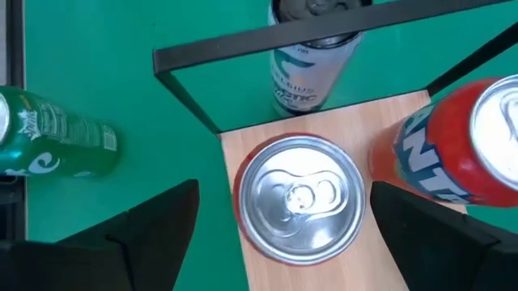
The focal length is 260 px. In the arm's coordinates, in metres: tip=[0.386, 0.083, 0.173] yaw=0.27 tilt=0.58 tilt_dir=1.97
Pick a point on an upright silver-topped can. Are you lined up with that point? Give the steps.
Upright silver-topped can: pixel (299, 198)
Spot straight below the gripper: (288, 191)
Offset right in the image ≈ 0.004 m
Offset up in the image ≈ -0.003 m
Image right, in the arm's axes = (cos(yaw), sin(yaw)) = (cos(0.27), sin(0.27)) = (0.964, 0.267)
Image up, in the arm's axes = (-sin(yaw), cos(yaw)) = (-0.267, 0.964)
Move = offset right · image right + offset up · image up = 0.004 · (0.964, 0.267) + (-0.003) · (-0.267, 0.964) = (0.005, -0.002) m
Goal = tip + move = (0.386, 0.083) + (0.005, -0.002) = (0.391, 0.081) m
Distance to move = √(0.005² + (-0.002)²) = 0.005 m
Lined up (within 0.02 m)? 0.005 < 0.02, so yes
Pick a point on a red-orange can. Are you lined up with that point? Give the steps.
Red-orange can: pixel (461, 153)
Spot straight below the gripper: (288, 191)
Offset right in the image ≈ 0.079 m
Offset up in the image ≈ 0.016 m
Image right, in the arm's axes = (cos(yaw), sin(yaw)) = (cos(0.27), sin(0.27)) = (0.964, 0.267)
Image up, in the arm's axes = (-sin(yaw), cos(yaw)) = (-0.267, 0.964)
Move = offset right · image right + offset up · image up = 0.079 · (0.964, 0.267) + 0.016 · (-0.267, 0.964) = (0.072, 0.037) m
Goal = tip + move = (0.386, 0.083) + (0.072, 0.037) = (0.458, 0.120) m
Distance to move = √(0.072² + 0.037²) = 0.081 m
Lined up (within 0.02 m)? 0.081 ≥ 0.02, so no
